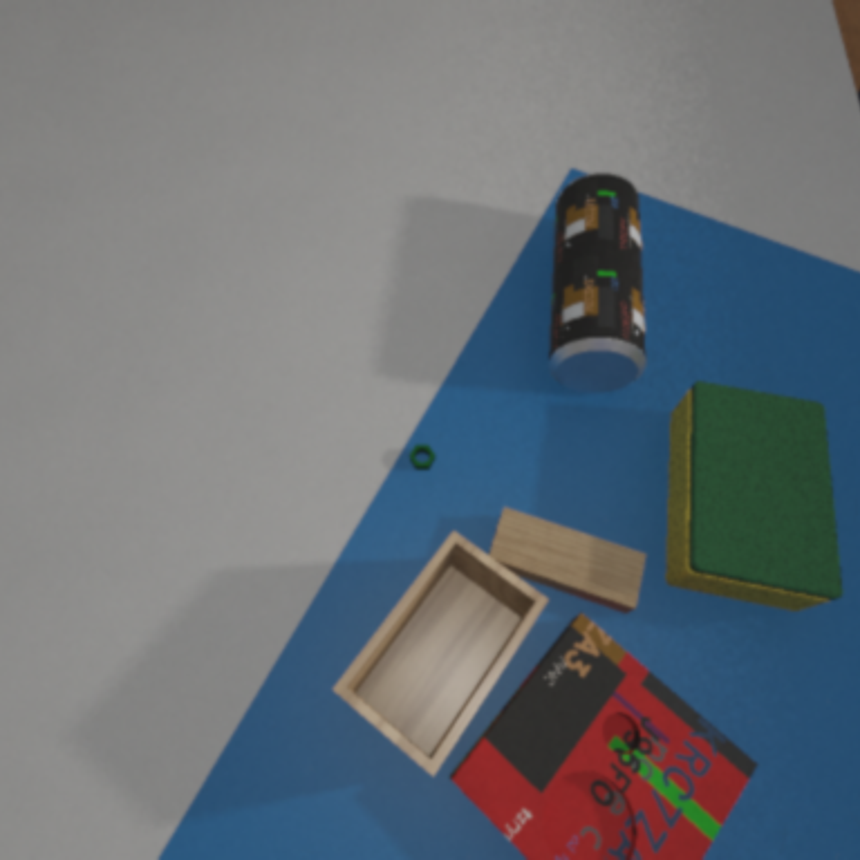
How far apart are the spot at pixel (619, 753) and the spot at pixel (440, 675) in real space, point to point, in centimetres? 8.7 centimetres
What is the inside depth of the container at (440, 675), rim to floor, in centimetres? 4.3 centimetres
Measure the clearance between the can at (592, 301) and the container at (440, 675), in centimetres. 11.9 centimetres
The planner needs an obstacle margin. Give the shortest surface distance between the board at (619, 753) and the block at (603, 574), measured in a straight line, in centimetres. 1.1 centimetres
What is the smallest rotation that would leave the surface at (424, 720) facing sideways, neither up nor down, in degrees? 90°
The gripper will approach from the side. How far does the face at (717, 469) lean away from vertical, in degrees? 90°
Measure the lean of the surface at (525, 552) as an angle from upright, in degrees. 90°
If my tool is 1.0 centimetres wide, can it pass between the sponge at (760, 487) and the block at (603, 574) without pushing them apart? Yes
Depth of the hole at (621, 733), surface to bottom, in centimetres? 0.9 centimetres
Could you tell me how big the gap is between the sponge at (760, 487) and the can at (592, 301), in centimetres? 2.6 centimetres
